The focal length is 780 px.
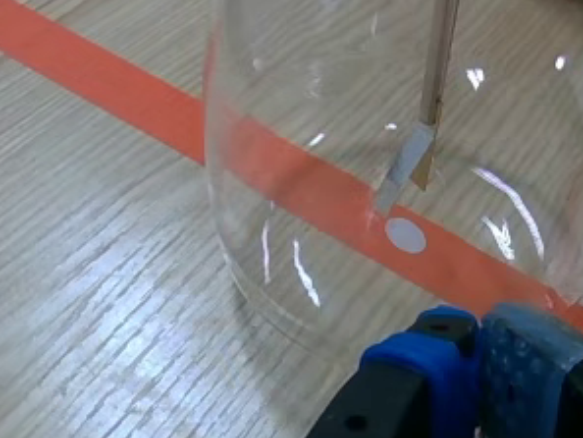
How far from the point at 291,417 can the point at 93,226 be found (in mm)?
74

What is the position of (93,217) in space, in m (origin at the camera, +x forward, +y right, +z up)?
(0.210, -0.050, 0.000)

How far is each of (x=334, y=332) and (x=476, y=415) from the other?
67mm

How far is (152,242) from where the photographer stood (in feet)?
0.669

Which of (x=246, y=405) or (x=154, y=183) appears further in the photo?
(x=154, y=183)

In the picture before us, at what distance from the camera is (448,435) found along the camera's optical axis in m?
0.111

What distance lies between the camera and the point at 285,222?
0.655ft

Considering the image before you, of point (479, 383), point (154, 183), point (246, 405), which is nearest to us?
point (479, 383)

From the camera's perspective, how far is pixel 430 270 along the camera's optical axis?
0.634 ft

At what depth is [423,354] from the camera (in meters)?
0.107

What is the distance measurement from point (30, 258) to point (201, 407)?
2.37 inches

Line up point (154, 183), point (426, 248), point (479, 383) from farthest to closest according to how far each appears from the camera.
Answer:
point (154, 183) > point (426, 248) > point (479, 383)

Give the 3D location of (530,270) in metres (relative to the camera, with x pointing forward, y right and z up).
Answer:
(0.195, 0.062, -0.013)

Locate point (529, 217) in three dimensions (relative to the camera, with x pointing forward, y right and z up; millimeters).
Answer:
(203, 64, 1)

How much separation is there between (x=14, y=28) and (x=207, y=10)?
2.29 inches

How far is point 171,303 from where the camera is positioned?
19.2 cm

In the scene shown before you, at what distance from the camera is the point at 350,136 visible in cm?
20.9

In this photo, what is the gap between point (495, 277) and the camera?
19.3 centimetres

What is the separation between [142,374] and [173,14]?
0.133 meters

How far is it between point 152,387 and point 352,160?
0.078 metres

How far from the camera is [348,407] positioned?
9.4 cm

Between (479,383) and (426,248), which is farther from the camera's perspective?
(426,248)
